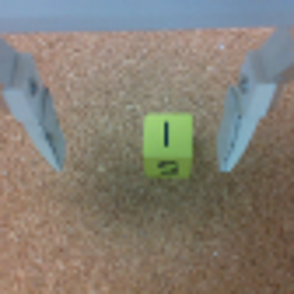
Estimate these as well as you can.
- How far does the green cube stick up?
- about 3.7 cm
